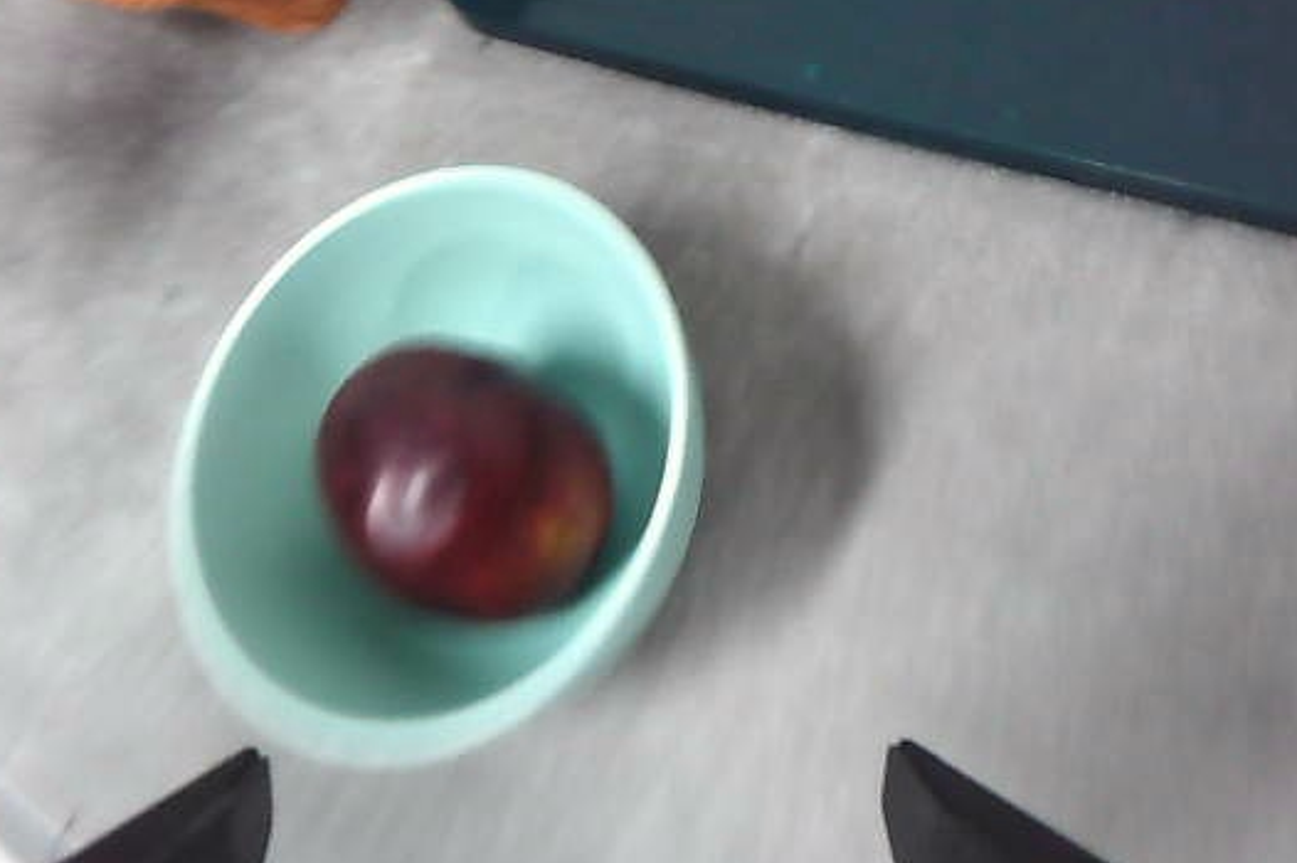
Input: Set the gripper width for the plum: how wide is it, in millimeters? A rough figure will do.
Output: 64 mm
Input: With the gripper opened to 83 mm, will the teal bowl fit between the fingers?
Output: No
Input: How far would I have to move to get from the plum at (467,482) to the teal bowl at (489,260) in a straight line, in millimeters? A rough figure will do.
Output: 72 mm
